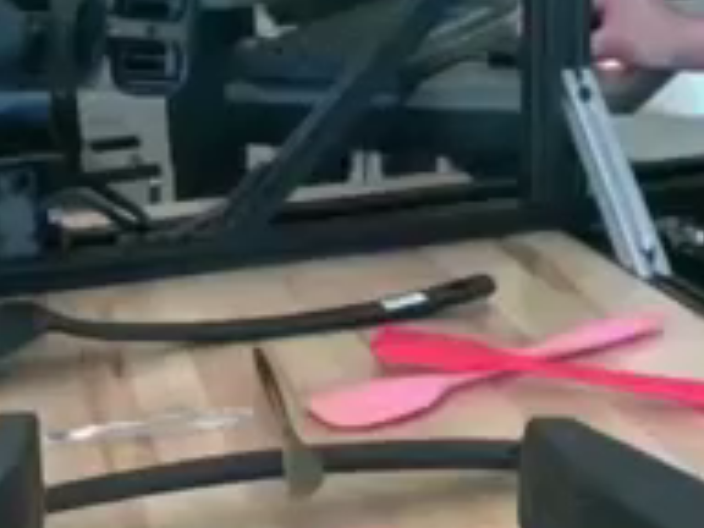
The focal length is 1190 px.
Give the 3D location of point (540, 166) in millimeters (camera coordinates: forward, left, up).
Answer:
(637, -95, 50)

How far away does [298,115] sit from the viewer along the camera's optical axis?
759 millimetres

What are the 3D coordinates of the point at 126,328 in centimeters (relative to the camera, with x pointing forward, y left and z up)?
(50.7, 9.8, -2.8)

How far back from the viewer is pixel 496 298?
56.1 centimetres

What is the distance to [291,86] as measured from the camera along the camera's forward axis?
0.76 m

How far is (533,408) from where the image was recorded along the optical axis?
46.8 cm

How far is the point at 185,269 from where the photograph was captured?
1.997 feet

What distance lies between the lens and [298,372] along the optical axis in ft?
1.61

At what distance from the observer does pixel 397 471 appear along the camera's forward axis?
0.42 metres

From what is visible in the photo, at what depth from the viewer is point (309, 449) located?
409 mm

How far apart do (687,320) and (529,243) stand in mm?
109

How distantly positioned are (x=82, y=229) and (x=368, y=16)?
246mm

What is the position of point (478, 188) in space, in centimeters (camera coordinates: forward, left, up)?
(67.6, -6.7, 4.2)

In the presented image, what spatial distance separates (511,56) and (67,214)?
27.2 cm

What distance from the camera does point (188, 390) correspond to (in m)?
0.48

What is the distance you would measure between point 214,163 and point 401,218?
17.5 centimetres
